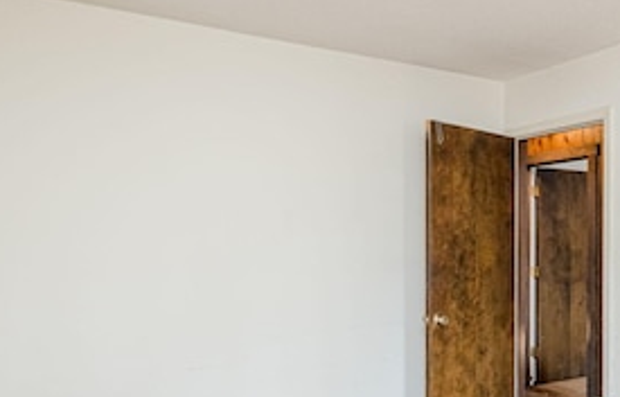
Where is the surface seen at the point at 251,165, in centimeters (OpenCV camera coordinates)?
(-27, -15, 348)

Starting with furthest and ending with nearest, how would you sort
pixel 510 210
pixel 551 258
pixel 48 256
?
pixel 551 258, pixel 510 210, pixel 48 256

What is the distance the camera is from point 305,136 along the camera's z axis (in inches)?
142

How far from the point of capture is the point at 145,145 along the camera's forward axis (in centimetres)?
332

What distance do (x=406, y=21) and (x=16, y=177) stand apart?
1820 mm

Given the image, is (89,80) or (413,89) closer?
(89,80)

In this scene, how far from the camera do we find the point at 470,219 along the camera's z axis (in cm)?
359

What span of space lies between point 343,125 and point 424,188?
0.59 meters

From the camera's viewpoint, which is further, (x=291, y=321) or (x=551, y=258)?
(x=551, y=258)

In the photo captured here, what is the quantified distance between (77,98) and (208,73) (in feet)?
1.91

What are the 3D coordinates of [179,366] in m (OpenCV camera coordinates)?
(-0.60, 0.82, 3.28)

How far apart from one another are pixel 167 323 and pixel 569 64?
254 cm

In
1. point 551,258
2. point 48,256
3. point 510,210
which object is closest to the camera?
point 48,256

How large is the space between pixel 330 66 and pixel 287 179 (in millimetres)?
674

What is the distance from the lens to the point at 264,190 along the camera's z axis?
3.49m

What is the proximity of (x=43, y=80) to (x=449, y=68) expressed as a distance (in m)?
2.07

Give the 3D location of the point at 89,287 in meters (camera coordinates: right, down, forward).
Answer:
(-0.95, 0.42, 3.19)

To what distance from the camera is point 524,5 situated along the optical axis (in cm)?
276

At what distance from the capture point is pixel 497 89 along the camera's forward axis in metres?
4.10

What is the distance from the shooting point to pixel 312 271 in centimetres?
356

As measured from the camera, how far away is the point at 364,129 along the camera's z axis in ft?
12.3

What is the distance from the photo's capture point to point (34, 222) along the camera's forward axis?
124 inches
